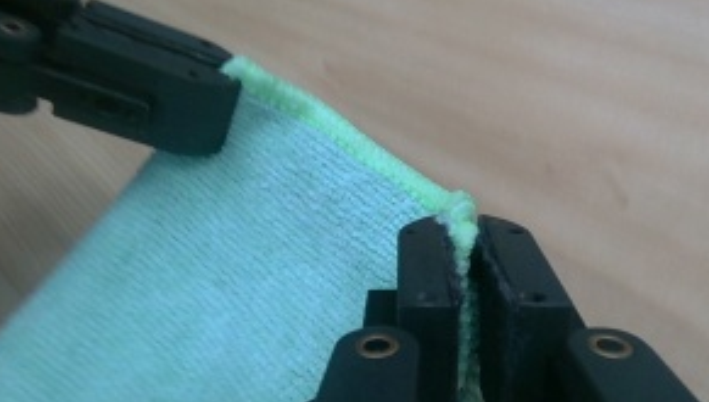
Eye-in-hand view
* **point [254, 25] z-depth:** 30.4 centimeters
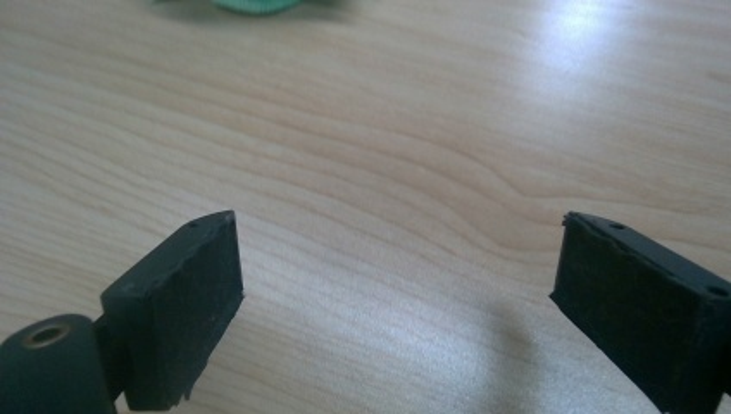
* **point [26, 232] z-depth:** 13.3 centimeters
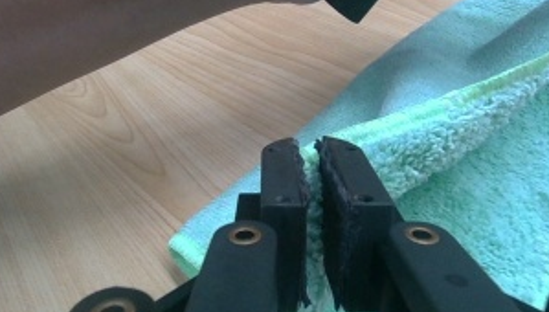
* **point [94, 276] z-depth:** 17.6 centimeters
